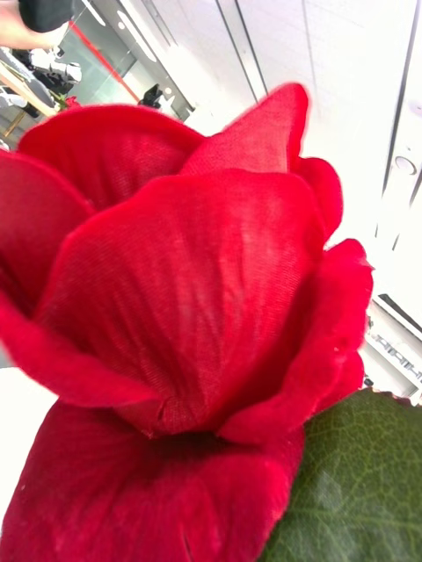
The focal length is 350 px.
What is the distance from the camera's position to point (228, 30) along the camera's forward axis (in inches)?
142.00

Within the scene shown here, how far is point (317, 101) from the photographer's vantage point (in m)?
3.453

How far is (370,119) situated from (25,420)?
3.491 m

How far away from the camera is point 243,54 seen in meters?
3.788

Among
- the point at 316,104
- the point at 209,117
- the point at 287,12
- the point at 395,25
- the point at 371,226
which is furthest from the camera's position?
the point at 209,117

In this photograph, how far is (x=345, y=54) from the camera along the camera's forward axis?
2665mm

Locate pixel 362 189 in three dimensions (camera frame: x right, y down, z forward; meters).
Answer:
(1.887, -1.134, 4.216)

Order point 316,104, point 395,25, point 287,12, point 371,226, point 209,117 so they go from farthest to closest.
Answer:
point 209,117
point 371,226
point 316,104
point 287,12
point 395,25

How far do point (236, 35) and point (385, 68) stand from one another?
1.797 meters

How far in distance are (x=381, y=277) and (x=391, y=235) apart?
2.185 ft

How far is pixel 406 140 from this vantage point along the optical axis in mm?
2929

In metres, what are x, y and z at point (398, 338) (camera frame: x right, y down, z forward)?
(2.648, 0.804, 4.784)

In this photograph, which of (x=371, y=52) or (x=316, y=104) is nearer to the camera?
(x=371, y=52)

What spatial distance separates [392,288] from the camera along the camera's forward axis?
4.933 m

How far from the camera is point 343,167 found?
163.50 inches

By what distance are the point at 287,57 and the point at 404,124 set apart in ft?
4.253

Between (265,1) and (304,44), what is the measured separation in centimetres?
47.4

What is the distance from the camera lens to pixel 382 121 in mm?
2964

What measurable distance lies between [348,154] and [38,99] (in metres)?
3.604

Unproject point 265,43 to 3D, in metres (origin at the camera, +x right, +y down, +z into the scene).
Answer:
(0.554, -2.326, 3.328)

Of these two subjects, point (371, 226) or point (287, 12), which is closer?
point (287, 12)

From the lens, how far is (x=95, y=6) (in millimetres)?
4901
